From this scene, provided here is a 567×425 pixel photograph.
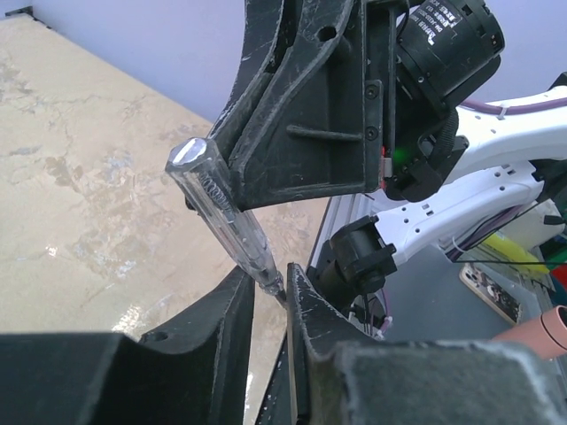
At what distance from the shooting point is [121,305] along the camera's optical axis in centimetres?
40.6

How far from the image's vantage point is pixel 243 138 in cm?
10.5

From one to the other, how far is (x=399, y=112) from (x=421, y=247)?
0.231 m

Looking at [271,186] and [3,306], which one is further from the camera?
[3,306]

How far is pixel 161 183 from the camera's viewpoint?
1.805ft

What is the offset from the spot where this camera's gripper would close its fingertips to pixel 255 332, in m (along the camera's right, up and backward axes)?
(-0.037, -0.131, -0.310)

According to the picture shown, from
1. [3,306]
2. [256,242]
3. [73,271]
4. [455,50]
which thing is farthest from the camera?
[73,271]

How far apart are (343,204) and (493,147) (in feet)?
1.373

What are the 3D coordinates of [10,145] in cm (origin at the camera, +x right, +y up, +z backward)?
(-38.9, 9.7, -47.5)

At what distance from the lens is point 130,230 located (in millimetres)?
474

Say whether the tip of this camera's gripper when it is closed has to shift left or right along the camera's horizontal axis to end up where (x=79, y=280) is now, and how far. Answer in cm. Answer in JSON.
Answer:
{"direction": "left", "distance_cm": 23.9}

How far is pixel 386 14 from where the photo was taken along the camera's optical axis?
0.511ft

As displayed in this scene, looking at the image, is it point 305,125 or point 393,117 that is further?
point 393,117

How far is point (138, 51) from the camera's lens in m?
0.696

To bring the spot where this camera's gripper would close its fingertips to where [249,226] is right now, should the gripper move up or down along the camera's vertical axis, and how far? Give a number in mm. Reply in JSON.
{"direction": "up", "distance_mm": 21}

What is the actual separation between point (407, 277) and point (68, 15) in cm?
85.6

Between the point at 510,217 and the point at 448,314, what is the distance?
0.784ft

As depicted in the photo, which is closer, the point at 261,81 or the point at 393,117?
the point at 261,81

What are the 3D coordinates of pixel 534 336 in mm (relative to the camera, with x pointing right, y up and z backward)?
(395, -196, -549)

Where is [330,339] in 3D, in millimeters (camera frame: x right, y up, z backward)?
(9, -26, -73)

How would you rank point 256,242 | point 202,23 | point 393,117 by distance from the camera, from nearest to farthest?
point 256,242
point 393,117
point 202,23

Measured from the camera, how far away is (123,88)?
2.166ft

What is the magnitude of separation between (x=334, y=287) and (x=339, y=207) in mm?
244

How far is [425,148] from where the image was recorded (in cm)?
27.1

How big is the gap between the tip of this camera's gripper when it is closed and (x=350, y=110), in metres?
0.078

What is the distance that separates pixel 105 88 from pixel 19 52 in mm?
146

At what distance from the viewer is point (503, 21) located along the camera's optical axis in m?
0.569
